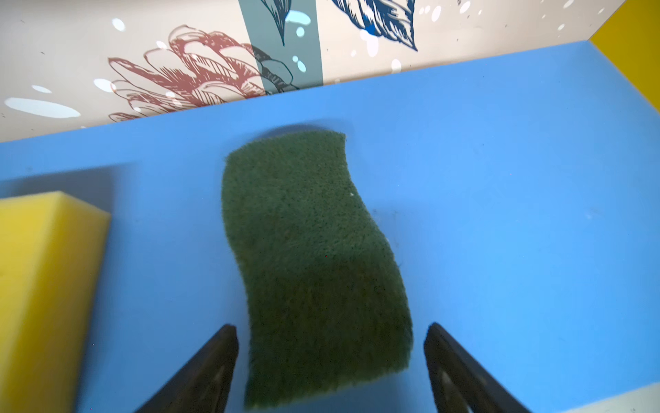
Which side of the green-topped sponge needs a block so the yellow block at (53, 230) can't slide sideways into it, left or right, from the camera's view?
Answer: left
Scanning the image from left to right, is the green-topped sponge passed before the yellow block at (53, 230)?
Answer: no
